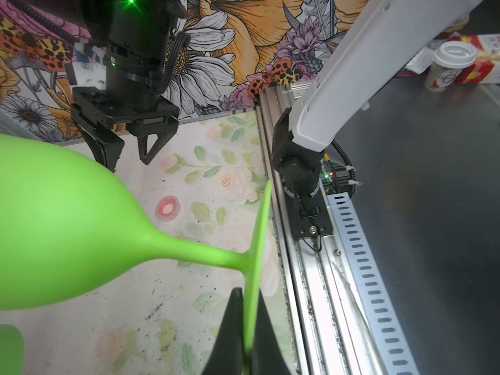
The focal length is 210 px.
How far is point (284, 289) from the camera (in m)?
0.339
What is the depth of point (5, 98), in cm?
55.7
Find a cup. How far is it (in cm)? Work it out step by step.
Pixel: (455, 54)
Endpoints: (435, 51), (457, 75)
Size in pixels = sqrt((457 - 435)**2 + (75 - 51)**2) = 33 px
Actual size ~ 7.0 cm
Distance from the camera = focal length * actual size / size in pixels = 210 * 7.0 / 33 = 44.5 cm
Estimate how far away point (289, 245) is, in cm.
37.0
